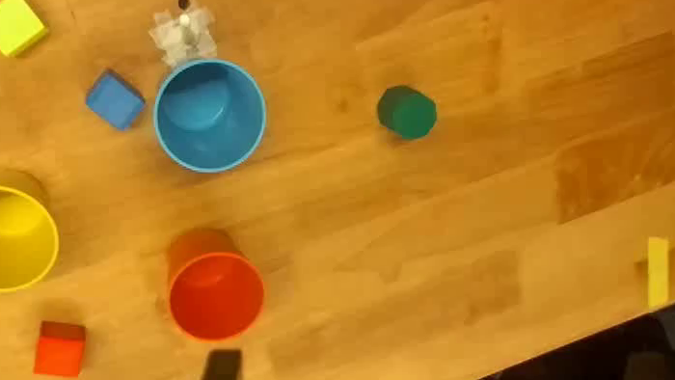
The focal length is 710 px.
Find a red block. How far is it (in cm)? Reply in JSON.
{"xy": [60, 340], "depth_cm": 58.8}
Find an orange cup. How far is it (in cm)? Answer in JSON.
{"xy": [214, 285], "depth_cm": 62.6}
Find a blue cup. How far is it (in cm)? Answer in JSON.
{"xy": [210, 117], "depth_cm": 56.7}
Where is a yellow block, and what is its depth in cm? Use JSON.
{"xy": [9, 22], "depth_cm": 48.0}
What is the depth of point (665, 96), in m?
0.674
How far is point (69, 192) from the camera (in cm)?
56.8
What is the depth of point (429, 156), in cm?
63.7
